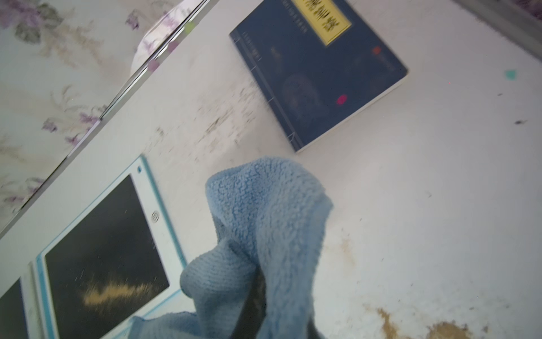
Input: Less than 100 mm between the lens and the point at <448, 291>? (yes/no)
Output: No.
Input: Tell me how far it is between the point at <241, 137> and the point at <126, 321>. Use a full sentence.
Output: The distance separating the point at <241, 137> and the point at <126, 321> is roughly 283 mm.
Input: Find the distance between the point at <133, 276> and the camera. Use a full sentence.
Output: The depth of the point at <133, 276> is 264 mm.
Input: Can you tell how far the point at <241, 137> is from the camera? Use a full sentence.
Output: By my estimate, the point at <241, 137> is 242 mm from the camera.
